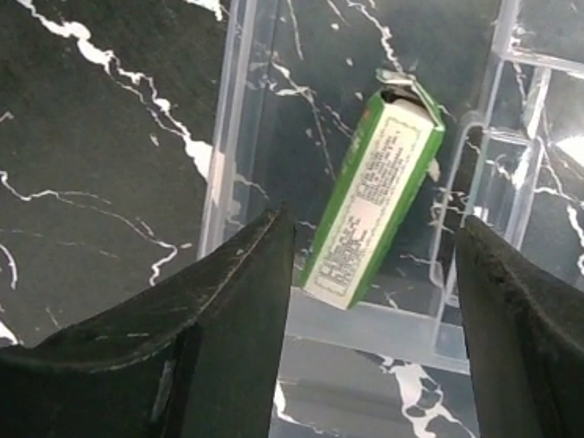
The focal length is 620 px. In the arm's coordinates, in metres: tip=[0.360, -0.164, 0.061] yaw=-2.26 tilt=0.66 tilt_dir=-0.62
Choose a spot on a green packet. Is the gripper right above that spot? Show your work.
Green packet: at (399, 131)
Spot straight below the gripper: (374, 216)
Gap right in the picture ≈ 0.006 m
Gap up in the picture ≈ 0.022 m
Picture right, in the arm's axes = (cos(yaw), sin(yaw)) = (cos(-2.26), sin(-2.26)) = (-0.636, -0.772)
Picture up, in the arm's axes = (-sin(yaw), cos(yaw)) = (0.772, -0.636)
Move = gap right × picture right + gap up × picture up = 0.006 × (-0.636, -0.772) + 0.022 × (0.772, -0.636) = (0.013, -0.019) m
Goal = tip + move = (0.360, -0.164) + (0.013, -0.019) = (0.373, -0.183) m
Distance to move = √(0.013² + (-0.019)²) = 0.023 m
Lined up (within 0.02 m)? 0.023 ≥ 0.02, so no
